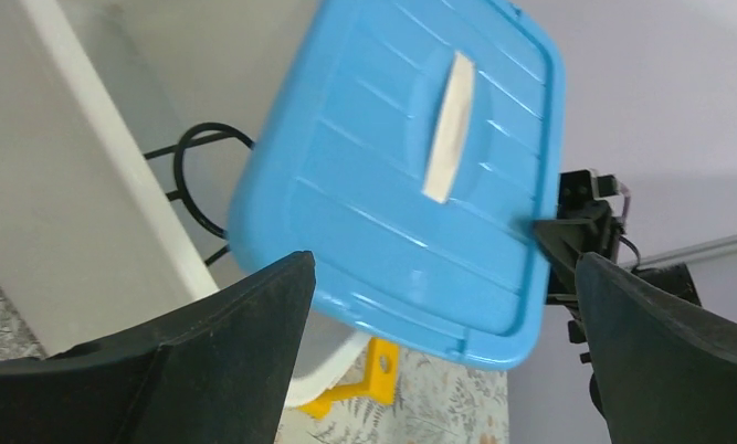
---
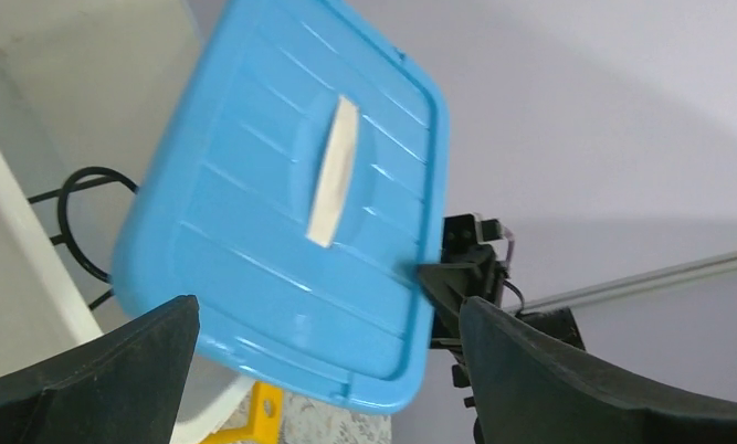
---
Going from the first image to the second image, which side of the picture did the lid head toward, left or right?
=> left
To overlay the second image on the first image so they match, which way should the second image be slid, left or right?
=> right
